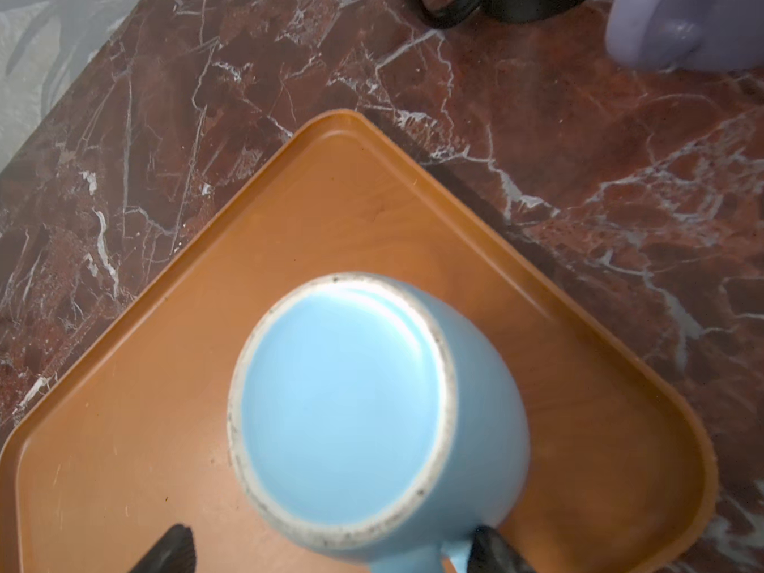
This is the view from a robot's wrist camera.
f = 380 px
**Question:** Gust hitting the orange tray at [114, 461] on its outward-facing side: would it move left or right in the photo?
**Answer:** right

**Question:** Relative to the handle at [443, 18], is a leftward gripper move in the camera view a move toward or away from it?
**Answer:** away from

